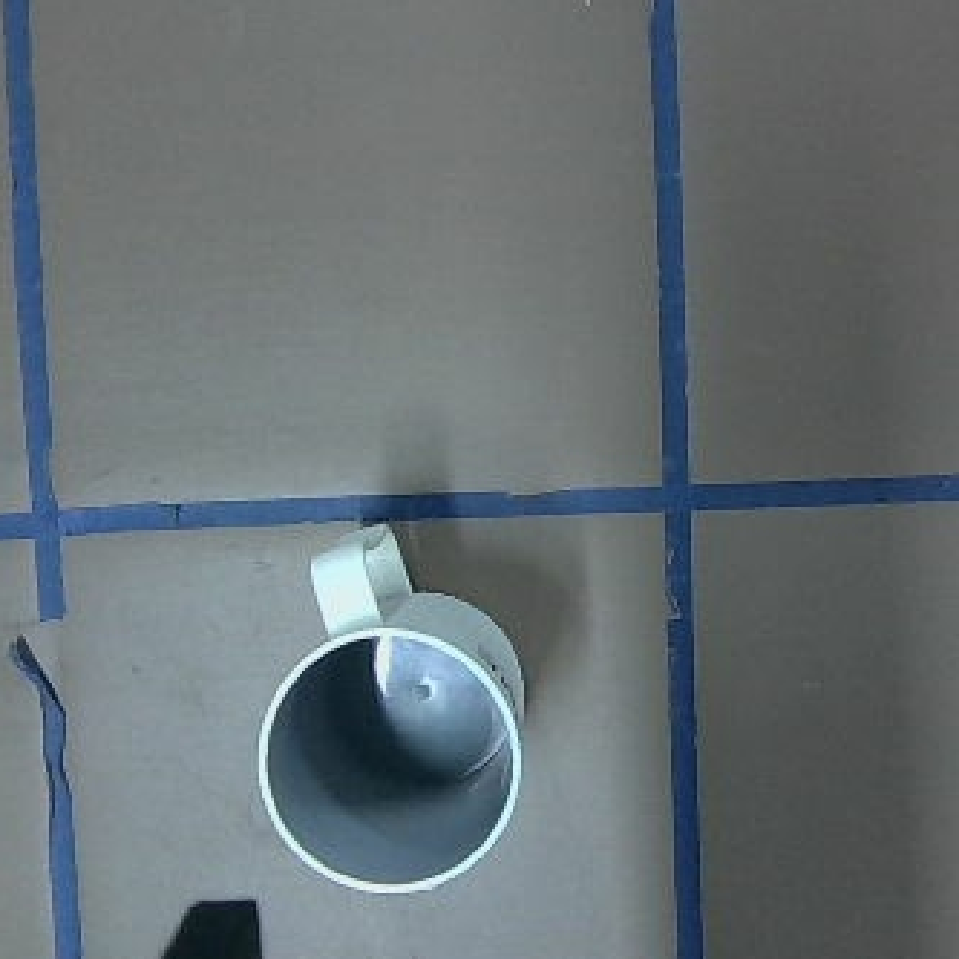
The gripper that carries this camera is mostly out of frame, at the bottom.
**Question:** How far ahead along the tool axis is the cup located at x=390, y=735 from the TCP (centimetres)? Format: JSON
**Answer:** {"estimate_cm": 34.0}

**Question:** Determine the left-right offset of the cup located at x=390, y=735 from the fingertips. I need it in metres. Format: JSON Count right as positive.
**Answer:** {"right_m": -0.078}

